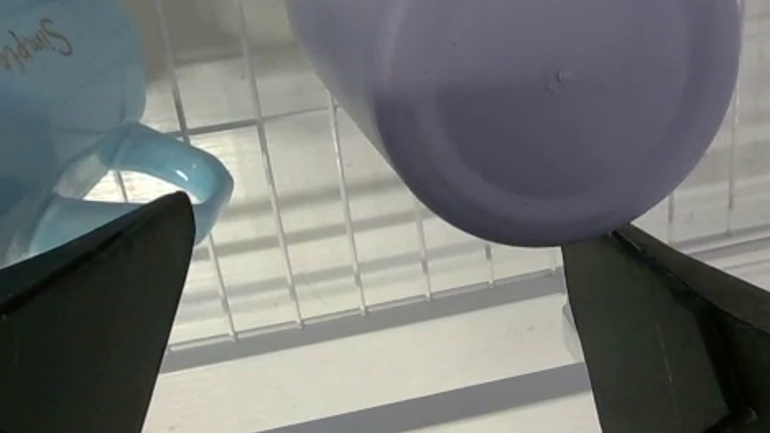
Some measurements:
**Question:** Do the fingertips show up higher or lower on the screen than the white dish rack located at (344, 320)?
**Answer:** In the image, the fingertips appear higher than the white dish rack located at (344, 320).

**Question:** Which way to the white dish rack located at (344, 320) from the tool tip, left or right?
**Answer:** Left, as far as I can tell.

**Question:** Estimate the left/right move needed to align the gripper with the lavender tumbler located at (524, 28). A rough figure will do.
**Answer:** I'd say 1 inch right.

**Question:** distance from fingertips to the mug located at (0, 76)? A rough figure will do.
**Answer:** Roughly 3 inches.

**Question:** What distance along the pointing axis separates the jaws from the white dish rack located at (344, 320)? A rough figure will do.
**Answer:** Something like 2 inches.

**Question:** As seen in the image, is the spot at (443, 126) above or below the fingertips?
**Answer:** The spot at (443, 126) appears above the fingertips in the image.

